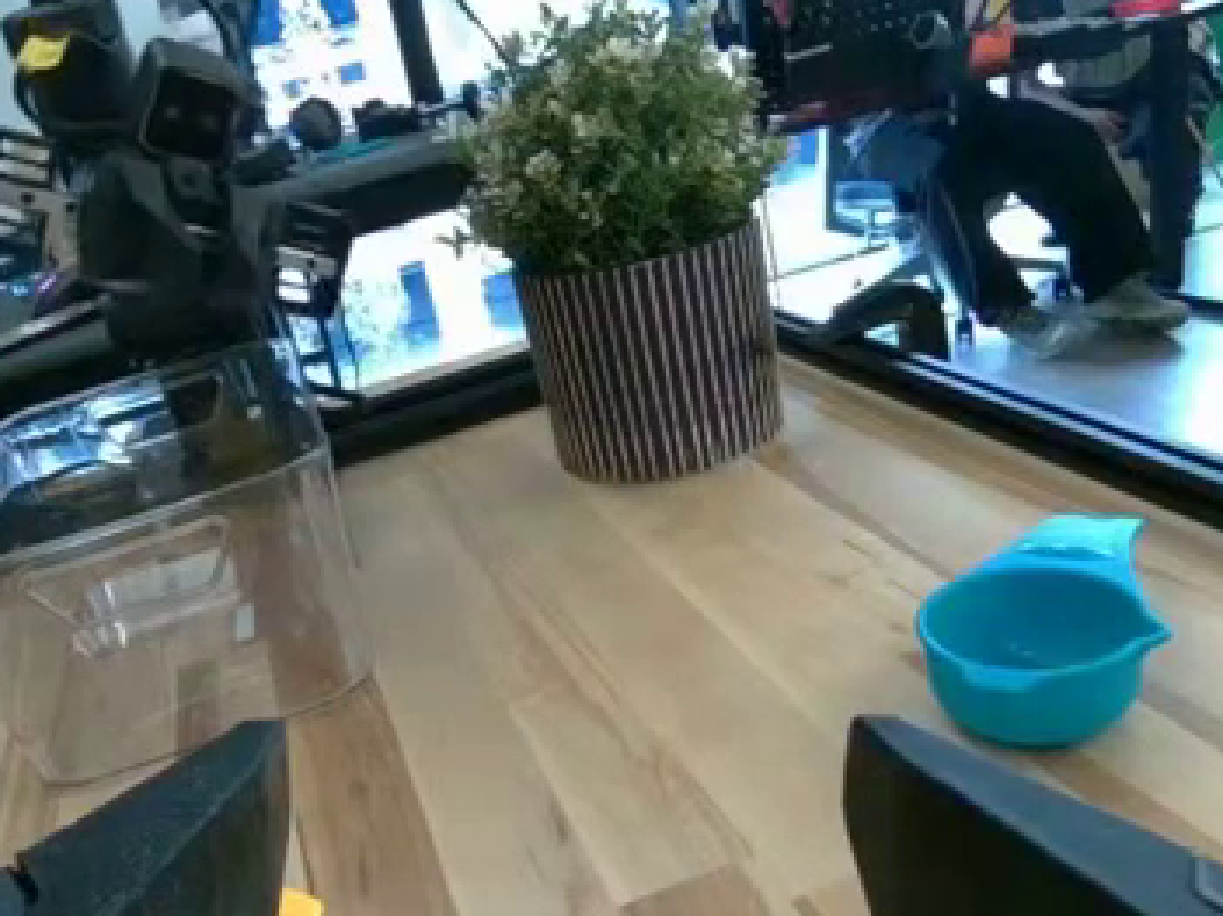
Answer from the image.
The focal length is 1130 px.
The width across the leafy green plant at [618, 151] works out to 13.9 centimeters.
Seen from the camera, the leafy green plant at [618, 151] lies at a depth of 52.4 centimeters.
